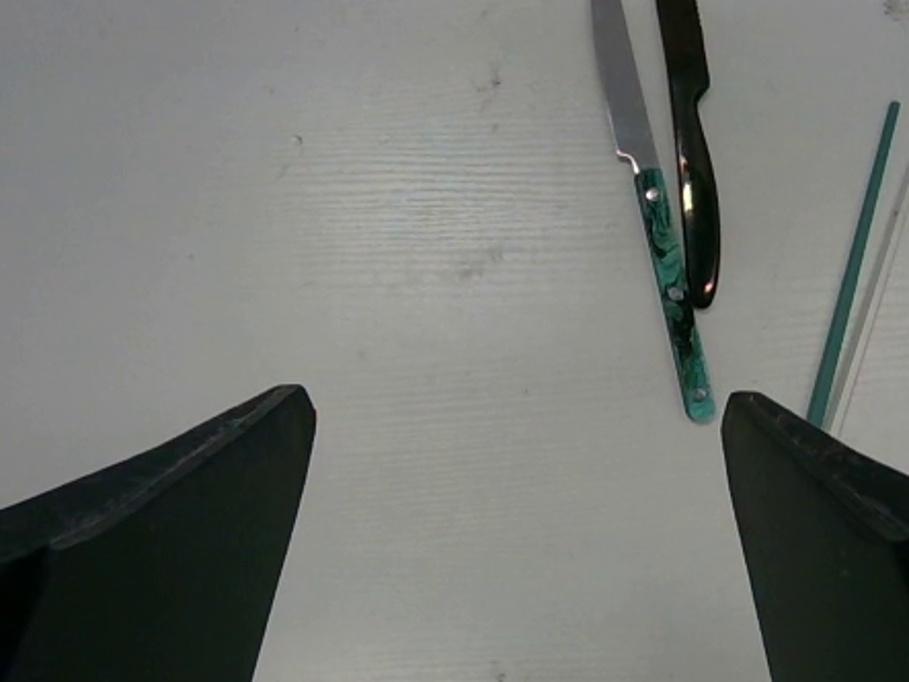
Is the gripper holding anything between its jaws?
No, nothing is held.

Is the green stick at x=856, y=268 less than 0.36 m away from the gripper tips or not?
yes

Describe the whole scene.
Two dark gripper jaws reach in from the lower corners over a pale, lightly marked surface. Near the top right lie two table knives, one with a marbled green handle and one all black. At the right edge are a thin green stick and a pale or clear, slender item beside it.

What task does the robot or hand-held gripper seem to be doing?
It seems to be getting ready to pick up or sort utensils on a table, though the exact task isn't clear.

